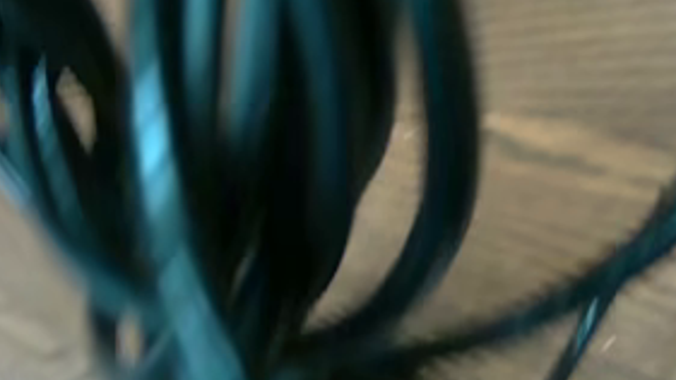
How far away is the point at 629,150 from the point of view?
0.243 m

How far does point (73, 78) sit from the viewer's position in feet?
0.460

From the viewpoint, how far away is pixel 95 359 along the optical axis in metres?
0.412

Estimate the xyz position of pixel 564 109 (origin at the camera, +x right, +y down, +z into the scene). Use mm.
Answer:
(80, -28, 269)

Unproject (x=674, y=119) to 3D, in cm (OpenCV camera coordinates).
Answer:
(10.6, -2.2, 23.7)

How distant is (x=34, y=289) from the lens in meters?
0.492

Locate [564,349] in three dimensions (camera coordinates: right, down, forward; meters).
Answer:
(0.069, 0.049, 0.231)

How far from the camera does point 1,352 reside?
48.8 cm

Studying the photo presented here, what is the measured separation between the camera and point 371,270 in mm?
301

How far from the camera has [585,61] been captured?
0.888 feet

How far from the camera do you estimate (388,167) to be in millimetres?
319

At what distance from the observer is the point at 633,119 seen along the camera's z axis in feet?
0.811
